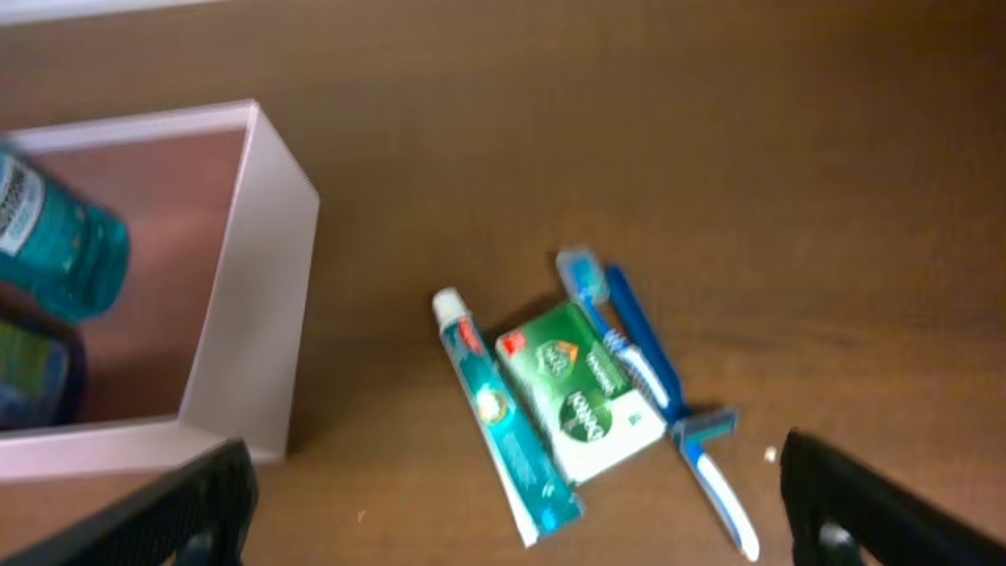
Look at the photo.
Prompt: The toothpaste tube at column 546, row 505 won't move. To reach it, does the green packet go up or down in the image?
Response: Down

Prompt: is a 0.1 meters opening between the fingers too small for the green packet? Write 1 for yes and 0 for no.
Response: 0

